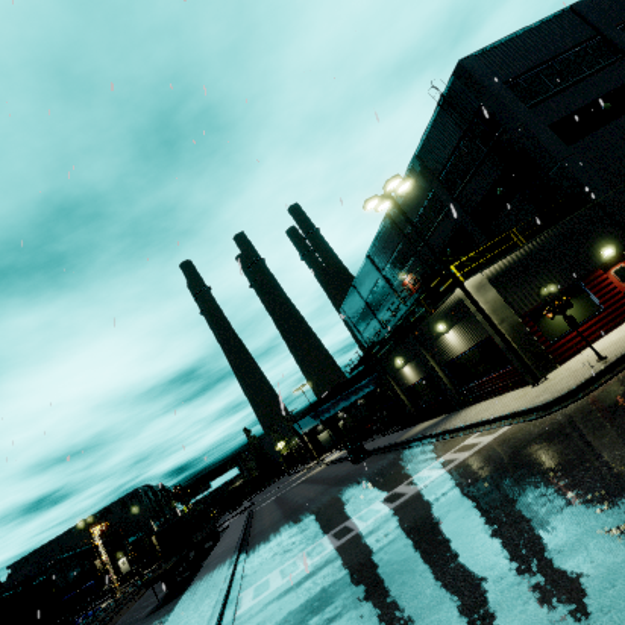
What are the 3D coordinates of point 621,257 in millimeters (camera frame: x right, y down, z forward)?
(13661, -2604, 23533)

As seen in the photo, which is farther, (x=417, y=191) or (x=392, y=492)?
(x=417, y=191)

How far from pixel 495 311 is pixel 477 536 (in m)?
13.7

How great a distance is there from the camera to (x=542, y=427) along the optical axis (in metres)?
14.5

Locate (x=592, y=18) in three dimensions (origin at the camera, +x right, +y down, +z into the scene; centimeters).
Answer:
(1527, -1635, 2799)

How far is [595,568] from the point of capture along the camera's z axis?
628 centimetres

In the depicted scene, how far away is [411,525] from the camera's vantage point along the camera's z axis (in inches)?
500

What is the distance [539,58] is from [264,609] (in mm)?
28831

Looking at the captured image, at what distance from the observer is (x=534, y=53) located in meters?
27.1

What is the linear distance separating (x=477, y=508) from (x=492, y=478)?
5.75 ft

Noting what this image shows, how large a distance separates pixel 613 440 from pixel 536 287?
532 inches

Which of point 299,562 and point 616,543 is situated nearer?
point 616,543

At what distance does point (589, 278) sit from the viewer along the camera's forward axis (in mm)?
22880

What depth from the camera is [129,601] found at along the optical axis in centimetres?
3895

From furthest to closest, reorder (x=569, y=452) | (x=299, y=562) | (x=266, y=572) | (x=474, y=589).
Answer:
(x=266, y=572) → (x=299, y=562) → (x=569, y=452) → (x=474, y=589)

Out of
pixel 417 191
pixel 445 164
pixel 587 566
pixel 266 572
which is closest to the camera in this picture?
pixel 587 566

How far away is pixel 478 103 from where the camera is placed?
88.5ft

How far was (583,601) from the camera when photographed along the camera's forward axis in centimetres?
580

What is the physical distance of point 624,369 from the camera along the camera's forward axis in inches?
598

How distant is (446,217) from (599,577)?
30936mm

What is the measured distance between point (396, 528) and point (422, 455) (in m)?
9.69

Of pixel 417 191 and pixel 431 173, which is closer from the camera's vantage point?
pixel 431 173

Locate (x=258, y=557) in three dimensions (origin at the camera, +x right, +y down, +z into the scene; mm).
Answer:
(-2619, 11140, 22781)
